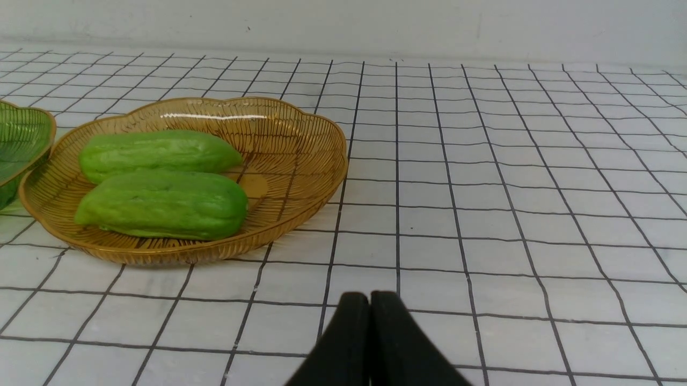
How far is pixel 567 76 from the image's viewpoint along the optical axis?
27.90 inches

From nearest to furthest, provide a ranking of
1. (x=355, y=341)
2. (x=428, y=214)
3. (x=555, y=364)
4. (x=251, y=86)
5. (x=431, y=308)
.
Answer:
(x=355, y=341)
(x=555, y=364)
(x=431, y=308)
(x=428, y=214)
(x=251, y=86)

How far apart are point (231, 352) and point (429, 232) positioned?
18.1 cm

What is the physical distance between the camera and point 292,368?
28.4cm

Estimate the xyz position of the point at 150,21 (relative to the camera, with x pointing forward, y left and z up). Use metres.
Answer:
(0.766, 0.319, 0.283)

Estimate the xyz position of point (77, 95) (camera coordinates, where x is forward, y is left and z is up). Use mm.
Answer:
(621, 351, 135)

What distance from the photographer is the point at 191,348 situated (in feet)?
0.968

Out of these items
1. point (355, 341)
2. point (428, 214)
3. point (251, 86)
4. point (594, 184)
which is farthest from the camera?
point (251, 86)

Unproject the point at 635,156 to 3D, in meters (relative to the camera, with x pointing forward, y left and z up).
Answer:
(0.511, -0.293, 0.047)

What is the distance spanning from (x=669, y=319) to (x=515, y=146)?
0.820ft

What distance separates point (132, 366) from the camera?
28.3 centimetres

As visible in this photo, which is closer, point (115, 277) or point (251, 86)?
point (115, 277)

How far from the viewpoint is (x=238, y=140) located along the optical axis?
501 millimetres

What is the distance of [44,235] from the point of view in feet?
1.250

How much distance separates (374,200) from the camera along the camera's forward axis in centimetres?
43.2

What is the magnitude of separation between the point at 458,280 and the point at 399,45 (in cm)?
50.6

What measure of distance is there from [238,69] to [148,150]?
1.103ft

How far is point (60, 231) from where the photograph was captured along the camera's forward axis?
33.3cm

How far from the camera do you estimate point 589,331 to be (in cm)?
31.3

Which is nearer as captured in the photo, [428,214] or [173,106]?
[428,214]

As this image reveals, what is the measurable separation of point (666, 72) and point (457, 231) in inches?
21.57

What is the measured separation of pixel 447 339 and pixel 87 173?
32.0 centimetres

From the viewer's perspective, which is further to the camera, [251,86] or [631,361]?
[251,86]
